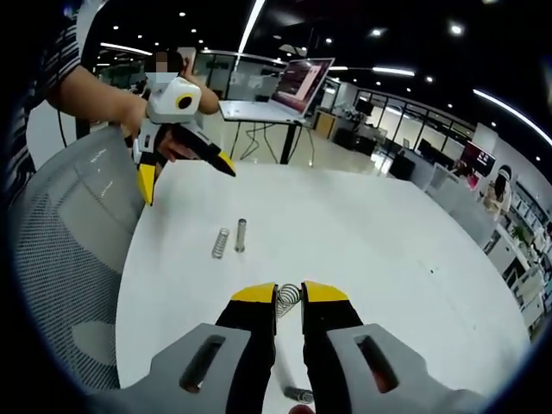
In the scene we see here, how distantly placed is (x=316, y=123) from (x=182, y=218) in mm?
5080

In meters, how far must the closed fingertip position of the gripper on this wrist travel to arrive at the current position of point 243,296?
0.048

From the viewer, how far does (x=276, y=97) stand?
70.0cm

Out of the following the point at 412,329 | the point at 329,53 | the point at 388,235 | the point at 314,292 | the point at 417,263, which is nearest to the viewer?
the point at 314,292

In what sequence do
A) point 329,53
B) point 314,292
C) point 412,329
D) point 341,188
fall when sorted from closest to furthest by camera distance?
1. point 314,292
2. point 412,329
3. point 341,188
4. point 329,53

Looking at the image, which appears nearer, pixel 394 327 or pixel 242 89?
pixel 394 327

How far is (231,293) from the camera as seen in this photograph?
0.685 feet

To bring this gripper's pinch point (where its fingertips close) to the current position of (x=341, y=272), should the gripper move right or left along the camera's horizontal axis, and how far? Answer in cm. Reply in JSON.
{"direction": "right", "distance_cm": 9.2}

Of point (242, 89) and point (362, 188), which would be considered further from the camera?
point (242, 89)

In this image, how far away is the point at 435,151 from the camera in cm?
320.7

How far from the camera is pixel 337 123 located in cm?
435.1

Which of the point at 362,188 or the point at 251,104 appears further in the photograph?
the point at 251,104

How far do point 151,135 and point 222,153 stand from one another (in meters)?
0.126

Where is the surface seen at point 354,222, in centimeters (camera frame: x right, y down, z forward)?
(16.8, 4.2, 41.1)

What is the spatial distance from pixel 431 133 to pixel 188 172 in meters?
5.593

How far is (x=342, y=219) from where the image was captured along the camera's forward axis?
1.351ft

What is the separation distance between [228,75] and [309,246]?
5553mm

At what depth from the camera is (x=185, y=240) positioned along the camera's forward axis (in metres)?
0.258

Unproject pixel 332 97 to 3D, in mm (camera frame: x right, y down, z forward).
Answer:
(1561, -3405, 4933)

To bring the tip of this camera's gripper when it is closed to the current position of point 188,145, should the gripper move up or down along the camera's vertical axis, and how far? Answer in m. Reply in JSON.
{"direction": "up", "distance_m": 0.161}

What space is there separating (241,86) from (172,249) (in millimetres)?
5424

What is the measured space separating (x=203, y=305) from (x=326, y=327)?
7.21 inches

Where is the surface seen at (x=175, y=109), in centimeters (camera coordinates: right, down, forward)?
(-15.0, -13.3, 19.8)

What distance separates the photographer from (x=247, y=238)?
298 mm

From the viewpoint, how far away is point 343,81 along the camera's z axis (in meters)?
4.787

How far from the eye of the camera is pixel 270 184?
1.546 feet

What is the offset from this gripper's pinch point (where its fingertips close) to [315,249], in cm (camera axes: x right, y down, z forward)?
(5.2, 1.6, 18.6)
